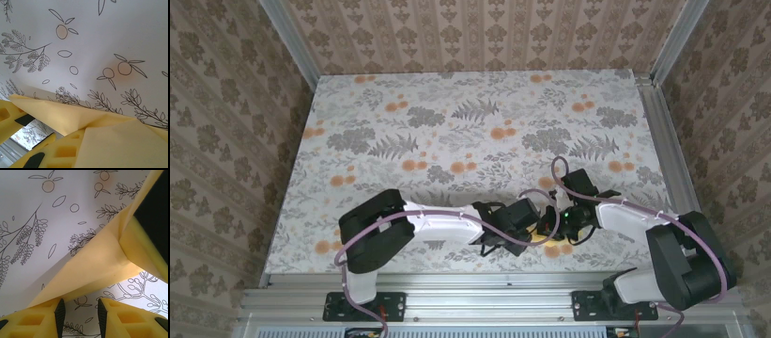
* **the paper near column 95, row 268 depth value:** 9.0 cm
* **pixel column 9, row 269 camera range:** 8.8 cm
* **pixel column 83, row 210 depth value:** 9.5 cm
